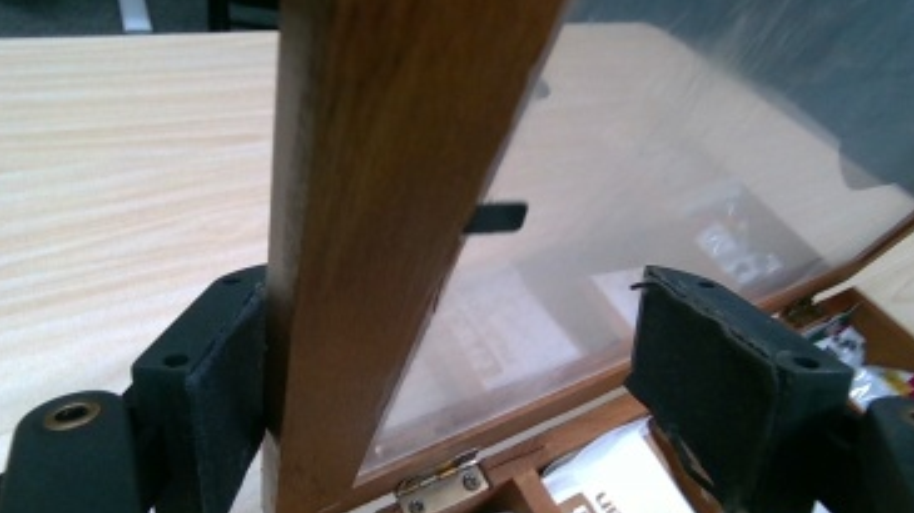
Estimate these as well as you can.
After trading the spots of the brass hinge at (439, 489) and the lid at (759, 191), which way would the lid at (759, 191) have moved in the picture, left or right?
left

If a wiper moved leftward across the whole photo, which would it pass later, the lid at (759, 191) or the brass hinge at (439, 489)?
the brass hinge

